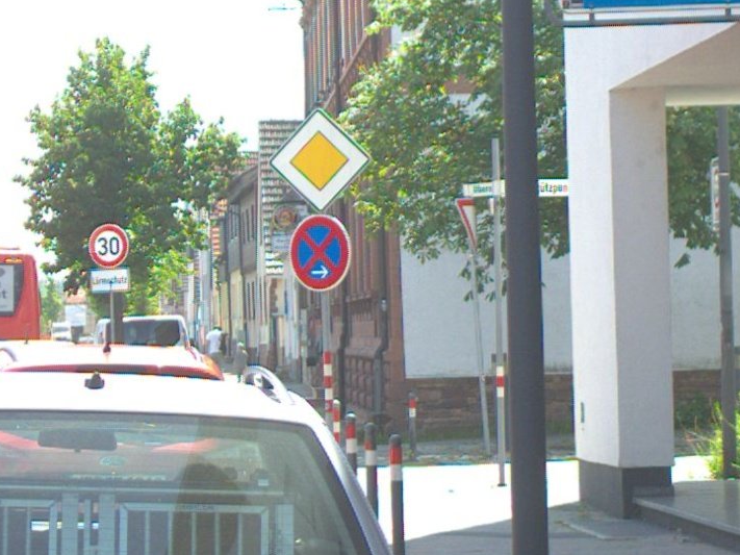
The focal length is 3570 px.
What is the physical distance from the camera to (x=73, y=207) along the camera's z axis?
50.9 m

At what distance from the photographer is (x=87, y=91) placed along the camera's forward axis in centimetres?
5083

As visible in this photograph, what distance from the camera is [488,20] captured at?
140 ft

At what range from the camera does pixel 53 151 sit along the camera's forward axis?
49955 millimetres

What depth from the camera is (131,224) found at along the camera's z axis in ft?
164

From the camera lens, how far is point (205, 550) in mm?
8113

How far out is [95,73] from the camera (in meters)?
51.3

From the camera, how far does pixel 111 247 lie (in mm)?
49563

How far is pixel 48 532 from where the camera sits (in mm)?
8577
